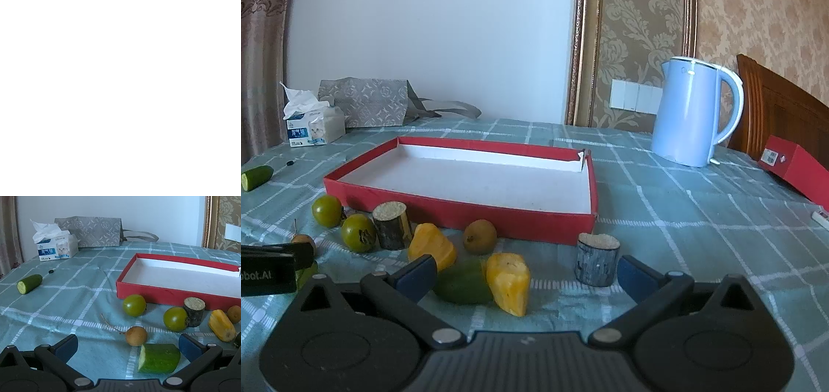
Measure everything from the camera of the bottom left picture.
Give me the range from the camera to the brown longan seen at 136,335. Measure in centimeters. Reply in plain English. The brown longan seen at 136,335 lies at roughly 18.2 cm from the camera.
How far away does the cucumber chunk seen at 158,358 sit from the point where this was shot in centimeters? Reply in plain English. From the lens, the cucumber chunk seen at 158,358 is about 13.7 cm away.
Please report the distance between the lens and the tissue box seen at 57,246. Measure in centimeters. Reply in plain English. The range from the camera to the tissue box seen at 57,246 is 49.5 cm.
I'm checking: the empty red tray seen at 185,279 further than 20 cm from the camera? Yes or no? yes
Depth to the grey bag seen at 93,231, please. Measure in centimeters. Reply in plain English. Looking through the camera, the grey bag seen at 93,231 is about 59.1 cm away.
I'm checking: point 151,324 further than 9 cm from the camera? Yes or no? yes
